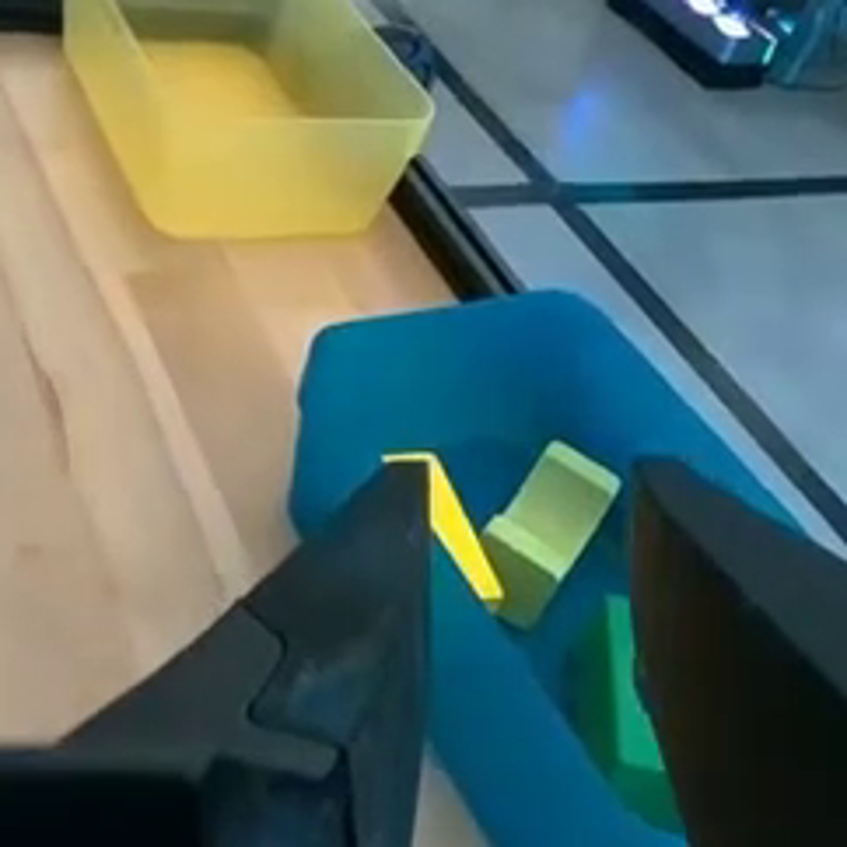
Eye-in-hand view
- Tell me how far into the scene the yellow bin located at 302,155 sits, measured from the camera. I need it in centimetres.
= 47.6
- Hey, how wide's the green block located at 540,530, in centimetres?
= 2.8
- Need depth of the green block located at 540,530 from the camera. I need it in centimetres.
= 38.0
